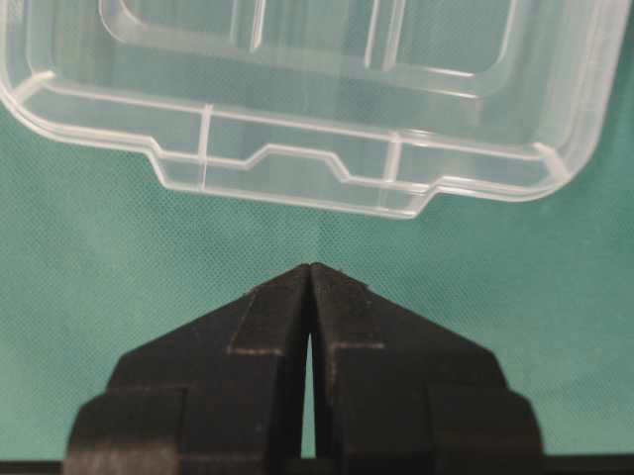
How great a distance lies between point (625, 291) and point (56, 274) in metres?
0.207

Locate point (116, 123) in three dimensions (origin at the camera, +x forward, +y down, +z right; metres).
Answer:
(0.196, -0.038, -0.060)

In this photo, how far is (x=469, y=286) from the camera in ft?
0.774

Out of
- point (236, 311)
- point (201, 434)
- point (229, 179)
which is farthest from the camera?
point (229, 179)

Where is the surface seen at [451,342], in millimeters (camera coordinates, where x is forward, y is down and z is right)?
(92, 14, 20)

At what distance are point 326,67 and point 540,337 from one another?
12.8cm

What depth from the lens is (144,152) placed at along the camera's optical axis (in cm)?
21.5

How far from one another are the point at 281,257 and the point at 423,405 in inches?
6.02

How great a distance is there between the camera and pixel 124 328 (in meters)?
0.230

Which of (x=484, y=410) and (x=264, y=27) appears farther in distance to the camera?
(x=264, y=27)

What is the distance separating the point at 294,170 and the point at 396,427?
143 mm

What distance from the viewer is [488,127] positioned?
0.221m

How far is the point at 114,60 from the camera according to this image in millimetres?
207

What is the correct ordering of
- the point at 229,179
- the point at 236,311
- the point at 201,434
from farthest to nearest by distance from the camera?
the point at 229,179 → the point at 236,311 → the point at 201,434

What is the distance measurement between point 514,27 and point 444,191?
0.196 feet

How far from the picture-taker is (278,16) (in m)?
0.207

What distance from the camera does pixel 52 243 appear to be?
22.1 cm

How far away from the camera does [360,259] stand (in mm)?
230

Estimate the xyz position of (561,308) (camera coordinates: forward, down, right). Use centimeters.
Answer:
(24.1, 2.3, 9.3)

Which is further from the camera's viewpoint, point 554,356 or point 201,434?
point 554,356

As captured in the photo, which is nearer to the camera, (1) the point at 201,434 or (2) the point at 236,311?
(1) the point at 201,434

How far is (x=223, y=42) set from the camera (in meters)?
0.208

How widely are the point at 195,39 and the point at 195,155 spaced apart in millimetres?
39
